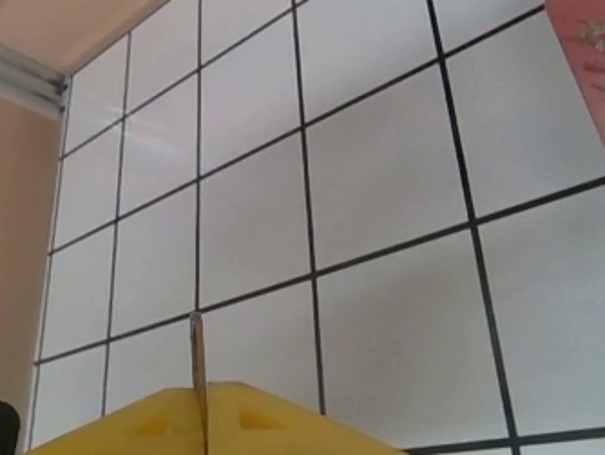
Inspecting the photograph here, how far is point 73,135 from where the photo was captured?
67.4cm

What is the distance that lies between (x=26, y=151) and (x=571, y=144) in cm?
58.0

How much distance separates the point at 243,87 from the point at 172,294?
0.157 meters

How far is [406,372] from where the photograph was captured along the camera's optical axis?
0.365 meters

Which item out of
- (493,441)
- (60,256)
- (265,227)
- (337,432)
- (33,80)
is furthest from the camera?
(33,80)

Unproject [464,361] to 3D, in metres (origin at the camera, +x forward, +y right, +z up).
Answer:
(0.348, 0.072, -0.060)

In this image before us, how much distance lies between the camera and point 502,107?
371 millimetres

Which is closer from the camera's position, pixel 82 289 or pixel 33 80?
pixel 82 289

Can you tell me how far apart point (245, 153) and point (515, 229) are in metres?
0.205

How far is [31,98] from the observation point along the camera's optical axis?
755 millimetres

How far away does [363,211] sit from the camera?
16.16 inches

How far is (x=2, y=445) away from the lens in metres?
0.226

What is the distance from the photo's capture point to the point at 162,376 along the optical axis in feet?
1.589

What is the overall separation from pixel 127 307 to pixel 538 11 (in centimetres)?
34.1

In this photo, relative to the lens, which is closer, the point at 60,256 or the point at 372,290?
the point at 372,290

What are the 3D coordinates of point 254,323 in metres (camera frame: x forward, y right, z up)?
(0.441, -0.030, -0.058)

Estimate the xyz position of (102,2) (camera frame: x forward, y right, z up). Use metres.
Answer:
(0.674, -0.197, 0.222)

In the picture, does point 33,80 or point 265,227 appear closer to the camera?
point 265,227

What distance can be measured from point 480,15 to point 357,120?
0.089m

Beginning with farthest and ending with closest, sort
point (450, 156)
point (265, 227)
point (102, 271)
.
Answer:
point (102, 271) > point (265, 227) > point (450, 156)

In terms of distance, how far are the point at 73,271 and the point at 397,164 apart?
1.061ft

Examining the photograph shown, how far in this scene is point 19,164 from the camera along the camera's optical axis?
2.397 ft

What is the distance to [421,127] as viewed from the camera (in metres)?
0.401
